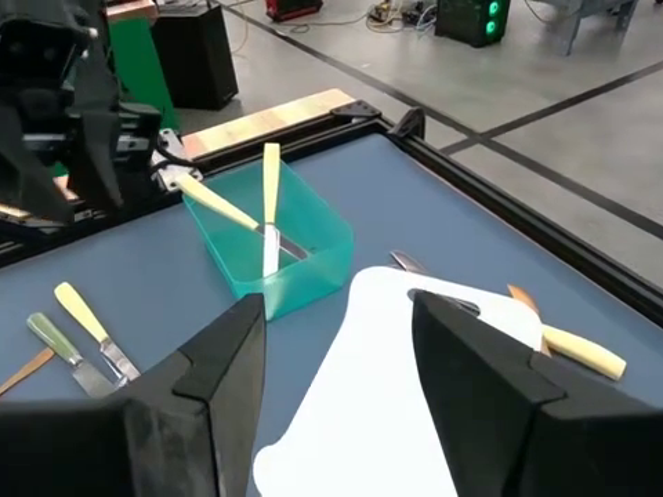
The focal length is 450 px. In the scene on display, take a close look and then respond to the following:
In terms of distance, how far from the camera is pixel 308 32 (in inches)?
154.94

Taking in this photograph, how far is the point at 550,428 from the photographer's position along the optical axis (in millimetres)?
59

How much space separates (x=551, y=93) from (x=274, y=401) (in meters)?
2.835

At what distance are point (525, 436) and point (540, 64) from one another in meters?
3.416

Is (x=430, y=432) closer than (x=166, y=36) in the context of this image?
Yes

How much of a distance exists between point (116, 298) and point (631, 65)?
10.975ft

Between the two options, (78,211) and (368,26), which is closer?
(78,211)

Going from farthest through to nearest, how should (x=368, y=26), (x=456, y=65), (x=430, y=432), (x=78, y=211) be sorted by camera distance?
(x=368, y=26) > (x=456, y=65) > (x=78, y=211) > (x=430, y=432)

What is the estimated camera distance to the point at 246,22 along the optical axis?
431.5 cm

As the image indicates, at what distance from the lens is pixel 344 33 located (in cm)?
381.1

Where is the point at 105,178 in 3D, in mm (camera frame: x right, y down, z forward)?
(-139, -43, 264)

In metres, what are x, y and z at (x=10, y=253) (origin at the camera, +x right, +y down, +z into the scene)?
(-0.407, 0.006, 0.531)

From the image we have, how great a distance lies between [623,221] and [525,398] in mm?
2059

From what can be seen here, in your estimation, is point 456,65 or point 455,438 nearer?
point 455,438

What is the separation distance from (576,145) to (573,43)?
139.8 cm

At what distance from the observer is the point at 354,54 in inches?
135.25

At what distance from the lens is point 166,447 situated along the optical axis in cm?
4.4

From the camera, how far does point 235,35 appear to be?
13.410ft

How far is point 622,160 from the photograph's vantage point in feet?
6.934

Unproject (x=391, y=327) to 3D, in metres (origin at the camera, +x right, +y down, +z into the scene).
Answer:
(0.049, 0.066, 0.378)

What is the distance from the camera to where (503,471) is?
7.1 centimetres

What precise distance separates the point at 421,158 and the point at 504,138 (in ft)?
6.287

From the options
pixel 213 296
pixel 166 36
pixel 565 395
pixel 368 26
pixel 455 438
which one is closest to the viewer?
pixel 565 395
